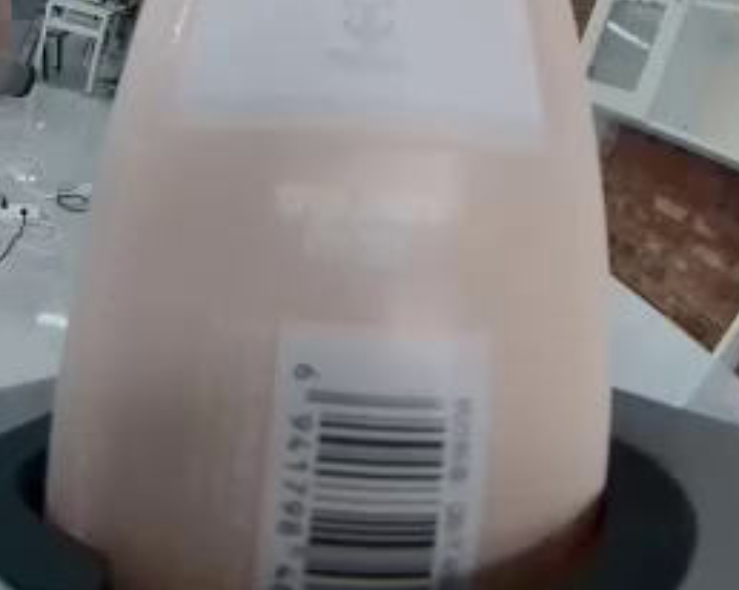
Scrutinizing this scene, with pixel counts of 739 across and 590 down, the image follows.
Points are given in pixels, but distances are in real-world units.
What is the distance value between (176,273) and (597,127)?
1503 mm

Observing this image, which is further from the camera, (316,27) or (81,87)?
(81,87)

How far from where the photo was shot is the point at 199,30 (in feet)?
0.202

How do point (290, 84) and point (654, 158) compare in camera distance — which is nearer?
point (290, 84)

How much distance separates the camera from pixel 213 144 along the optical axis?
0.203 ft

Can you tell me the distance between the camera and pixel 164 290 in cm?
6.1

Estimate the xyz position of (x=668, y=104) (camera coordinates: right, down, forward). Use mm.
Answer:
(775, -423, 921)

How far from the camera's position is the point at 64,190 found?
1.883 meters

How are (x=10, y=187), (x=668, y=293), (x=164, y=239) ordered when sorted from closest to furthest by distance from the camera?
(x=164, y=239), (x=668, y=293), (x=10, y=187)

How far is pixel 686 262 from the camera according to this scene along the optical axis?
1.126 meters

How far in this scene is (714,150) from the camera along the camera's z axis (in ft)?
2.595

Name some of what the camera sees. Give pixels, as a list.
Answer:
- barcode label [365,528]

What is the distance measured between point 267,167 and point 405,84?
2.7 centimetres

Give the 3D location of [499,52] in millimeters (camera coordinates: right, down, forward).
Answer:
(25, -42, 68)

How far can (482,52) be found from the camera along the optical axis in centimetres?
6.8

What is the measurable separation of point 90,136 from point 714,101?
3316mm

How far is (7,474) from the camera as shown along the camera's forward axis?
58 mm
